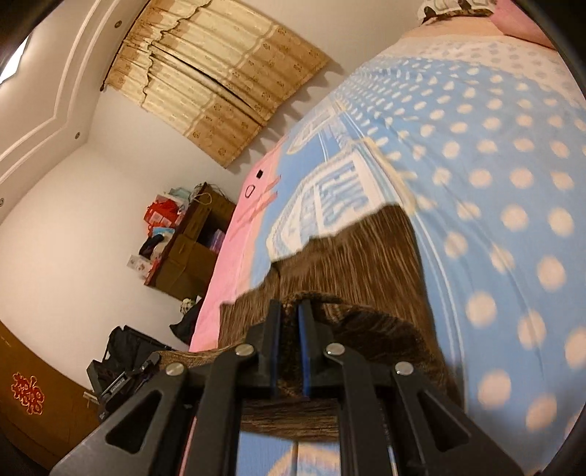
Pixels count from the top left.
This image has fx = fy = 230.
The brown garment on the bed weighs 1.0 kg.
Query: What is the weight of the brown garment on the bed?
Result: 1.0 kg
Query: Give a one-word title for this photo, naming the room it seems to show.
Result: Bedroom
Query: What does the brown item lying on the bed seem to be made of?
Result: Soft fabric
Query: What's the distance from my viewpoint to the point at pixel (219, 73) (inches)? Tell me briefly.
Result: 55.3 in from the camera.
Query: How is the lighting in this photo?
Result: Dim and uneven indoor light
